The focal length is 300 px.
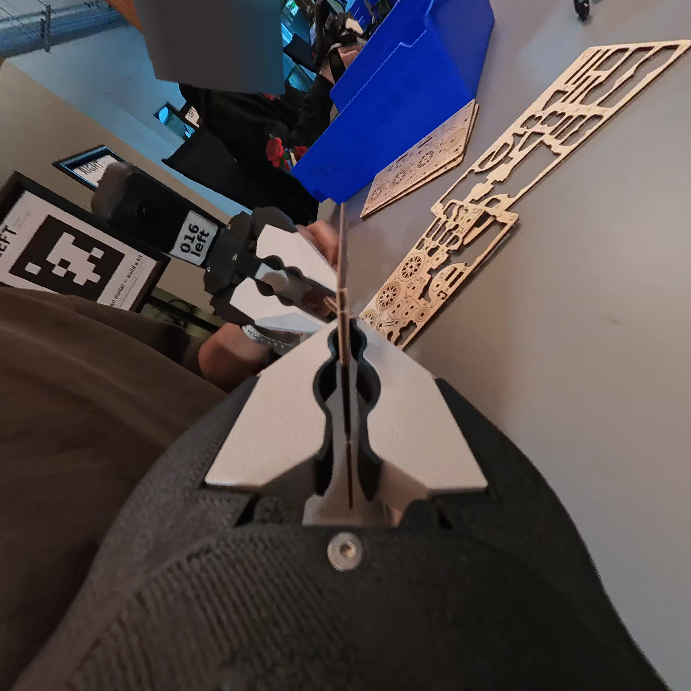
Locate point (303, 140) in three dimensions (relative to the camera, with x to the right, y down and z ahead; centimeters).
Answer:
(-12.4, -60.5, 88.1)

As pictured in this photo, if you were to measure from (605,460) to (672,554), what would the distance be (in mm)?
35

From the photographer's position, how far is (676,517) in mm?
108

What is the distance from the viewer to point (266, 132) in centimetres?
91.1

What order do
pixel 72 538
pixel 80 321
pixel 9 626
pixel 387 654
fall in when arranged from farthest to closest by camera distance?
1. pixel 80 321
2. pixel 72 538
3. pixel 9 626
4. pixel 387 654

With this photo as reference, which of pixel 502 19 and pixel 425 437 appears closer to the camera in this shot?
pixel 425 437

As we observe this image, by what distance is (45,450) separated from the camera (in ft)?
0.740

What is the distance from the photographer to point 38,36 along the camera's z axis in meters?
3.003

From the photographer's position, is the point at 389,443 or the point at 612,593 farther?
the point at 612,593

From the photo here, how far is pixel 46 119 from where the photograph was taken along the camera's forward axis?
10.256 feet

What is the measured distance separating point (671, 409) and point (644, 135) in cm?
17.2

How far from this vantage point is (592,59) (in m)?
0.235

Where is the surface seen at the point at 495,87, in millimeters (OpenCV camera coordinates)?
(167, -287, 330)

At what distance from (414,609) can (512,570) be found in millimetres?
17

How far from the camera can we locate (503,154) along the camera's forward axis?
0.870 ft

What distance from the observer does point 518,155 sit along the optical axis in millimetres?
250

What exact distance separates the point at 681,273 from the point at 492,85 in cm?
32.9

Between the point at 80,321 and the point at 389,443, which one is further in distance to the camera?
the point at 80,321

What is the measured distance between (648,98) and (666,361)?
0.182m

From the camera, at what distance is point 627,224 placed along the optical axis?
0.164 m

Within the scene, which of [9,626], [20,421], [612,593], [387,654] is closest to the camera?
[387,654]

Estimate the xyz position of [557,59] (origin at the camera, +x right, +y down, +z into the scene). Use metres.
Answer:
(0.194, -0.262, 0.272)

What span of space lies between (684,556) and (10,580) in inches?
13.06
